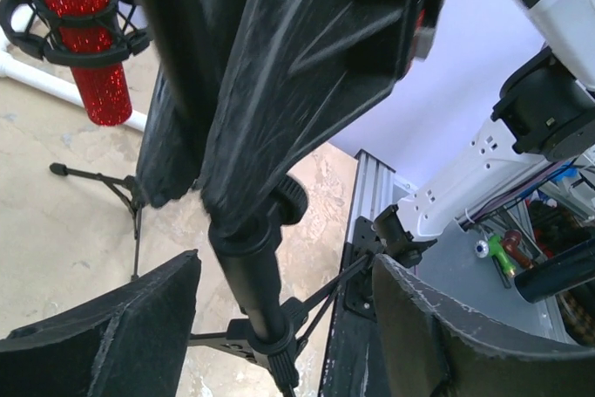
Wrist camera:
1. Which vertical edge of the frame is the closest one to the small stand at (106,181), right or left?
left
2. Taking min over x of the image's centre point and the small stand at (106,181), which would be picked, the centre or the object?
the object
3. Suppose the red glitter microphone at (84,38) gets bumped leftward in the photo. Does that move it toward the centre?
no
